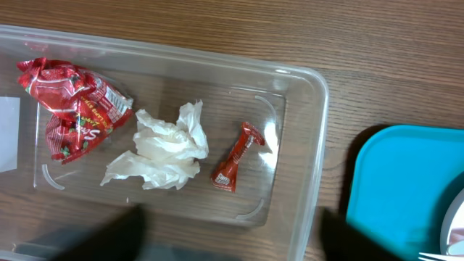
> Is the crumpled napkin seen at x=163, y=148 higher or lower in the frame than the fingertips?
In the frame, the crumpled napkin seen at x=163, y=148 appears higher than the fingertips.
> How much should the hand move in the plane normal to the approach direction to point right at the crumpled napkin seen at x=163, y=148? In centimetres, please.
To line the gripper up with the crumpled napkin seen at x=163, y=148 in its own frame, it should move 6.7 centimeters to the left and 4.4 centimeters down.
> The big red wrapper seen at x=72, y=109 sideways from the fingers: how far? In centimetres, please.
Close to 17.1 centimeters to the left.
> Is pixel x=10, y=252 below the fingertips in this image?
Yes.
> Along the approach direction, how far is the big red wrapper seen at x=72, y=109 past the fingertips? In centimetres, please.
Roughly 16.4 centimeters.
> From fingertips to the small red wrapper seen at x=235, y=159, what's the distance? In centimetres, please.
16.1 centimeters away.
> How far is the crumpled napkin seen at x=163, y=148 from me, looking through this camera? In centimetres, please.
Around 22.9 centimeters.
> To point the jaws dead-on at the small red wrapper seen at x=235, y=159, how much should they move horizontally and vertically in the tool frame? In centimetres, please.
You'd move 0.4 centimeters to the right and 6.8 centimeters down.
